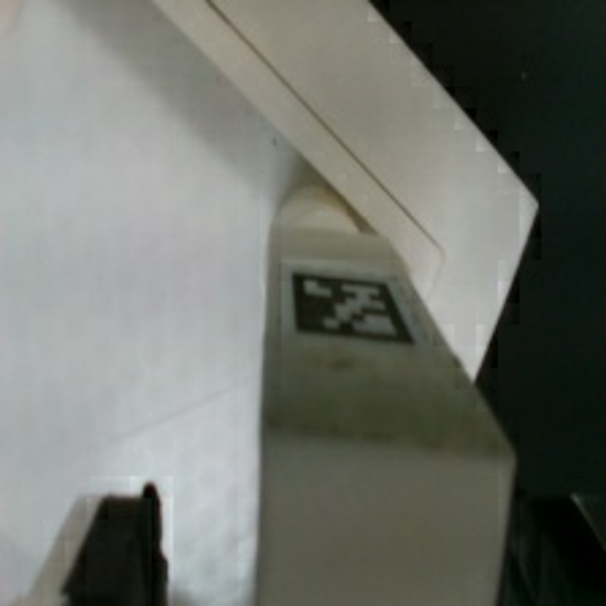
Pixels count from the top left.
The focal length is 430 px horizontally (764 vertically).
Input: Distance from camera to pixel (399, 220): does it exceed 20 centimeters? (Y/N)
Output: N
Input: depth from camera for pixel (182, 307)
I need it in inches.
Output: About 5.7 inches.
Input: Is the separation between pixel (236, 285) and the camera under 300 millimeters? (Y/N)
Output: Y
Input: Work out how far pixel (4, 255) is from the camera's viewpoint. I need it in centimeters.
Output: Around 13.7 centimeters.
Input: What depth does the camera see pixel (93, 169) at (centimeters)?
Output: Looks like 13.6 centimeters.
